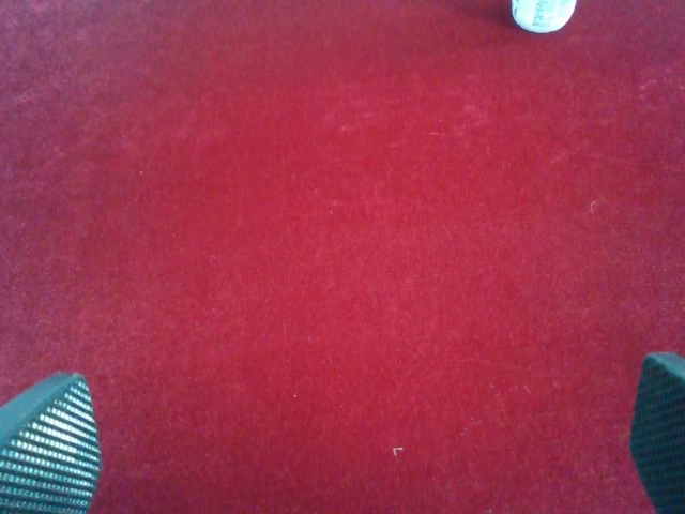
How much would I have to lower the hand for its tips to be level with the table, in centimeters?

24.5 centimetres

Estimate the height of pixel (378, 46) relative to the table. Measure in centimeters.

0.0 centimetres

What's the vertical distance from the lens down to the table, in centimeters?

36.0 centimetres

